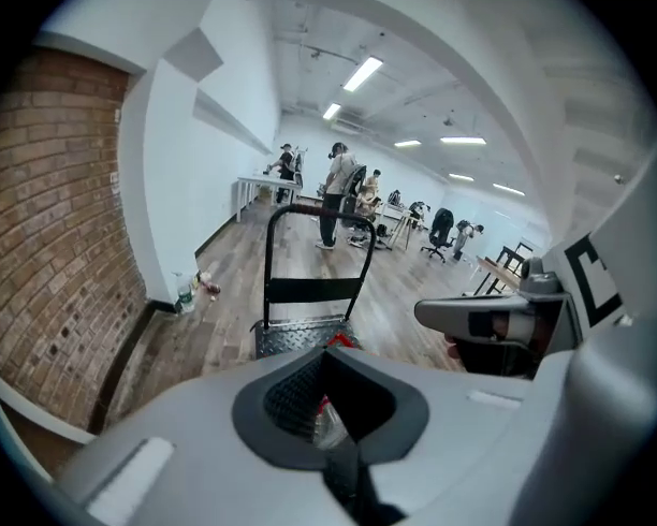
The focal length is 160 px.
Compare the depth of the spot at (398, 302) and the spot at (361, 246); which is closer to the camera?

spot at (398, 302)

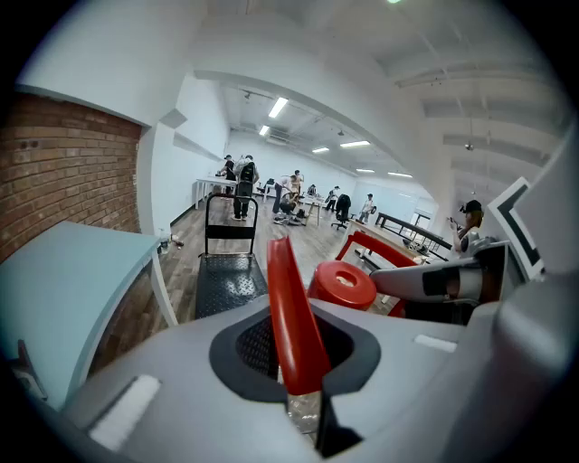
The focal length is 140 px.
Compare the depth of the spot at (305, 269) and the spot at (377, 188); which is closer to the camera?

spot at (305, 269)

